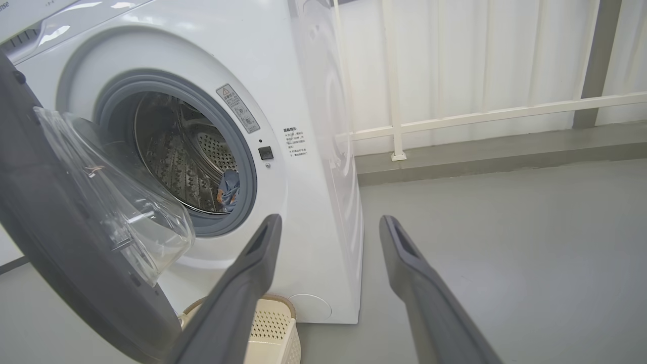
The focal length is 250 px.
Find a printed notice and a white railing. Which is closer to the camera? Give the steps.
Printed notice: at (225, 91), depth ≈ 37.5 cm
White railing: at (396, 129), depth ≈ 109.8 cm
Depths: 37.5 < 109.8
Closer to the camera: printed notice
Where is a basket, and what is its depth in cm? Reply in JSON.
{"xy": [273, 344], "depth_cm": 56.7}
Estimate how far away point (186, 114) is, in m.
0.722
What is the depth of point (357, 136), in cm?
111.4
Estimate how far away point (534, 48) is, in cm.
92.2
